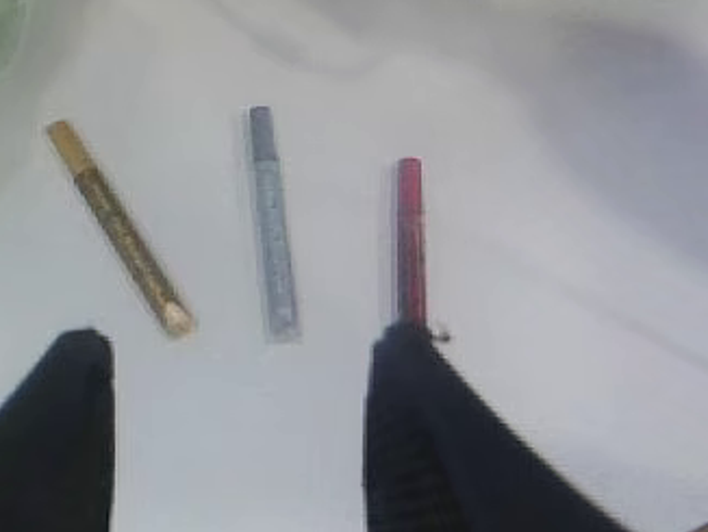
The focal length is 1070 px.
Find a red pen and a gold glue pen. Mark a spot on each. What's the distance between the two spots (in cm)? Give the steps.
Red pen: at (411, 309), depth ≈ 53.7 cm
Gold glue pen: at (94, 187), depth ≈ 54.6 cm
Difference across the image ≈ 17.1 cm
Depth difference = 54.6 - 53.7 = 0.9 cm
Total distance = √(difference across the image² + depth difference²) = √(17.1² + 0.9²) = 17.1 cm
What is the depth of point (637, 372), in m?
0.550
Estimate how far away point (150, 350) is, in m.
0.519
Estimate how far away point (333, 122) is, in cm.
59.4
